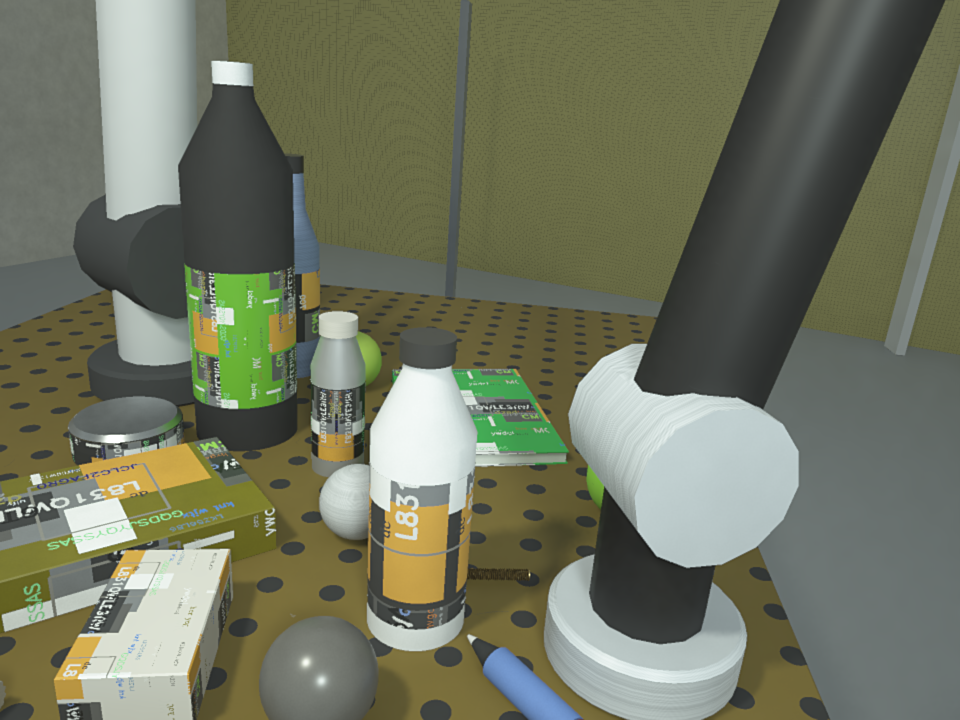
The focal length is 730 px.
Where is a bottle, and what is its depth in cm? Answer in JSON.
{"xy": [239, 269], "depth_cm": 57.4}
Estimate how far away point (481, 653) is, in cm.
40.1
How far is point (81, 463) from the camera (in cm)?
57.2
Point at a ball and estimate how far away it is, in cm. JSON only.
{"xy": [319, 672], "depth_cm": 33.1}
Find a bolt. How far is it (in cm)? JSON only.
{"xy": [498, 574], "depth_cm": 47.6}
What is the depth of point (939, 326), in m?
3.29
